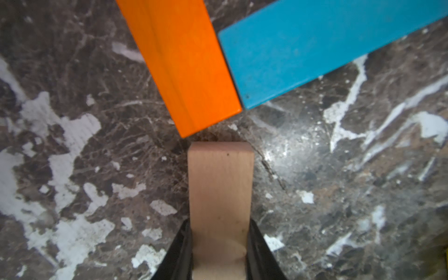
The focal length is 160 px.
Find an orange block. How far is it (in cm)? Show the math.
Location: (170, 25)
Endpoints: (149, 69), (216, 38)
Span in pixels = sqrt((216 - 149)^2 + (69 - 38)^2) = 74 px
True span ≈ 2.7 cm
Depth = focal length * true span / span in pixels = 160 * 2.7 / 74 = 5.8 cm
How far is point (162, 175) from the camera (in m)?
0.09
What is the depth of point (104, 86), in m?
0.07
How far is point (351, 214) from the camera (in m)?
0.09
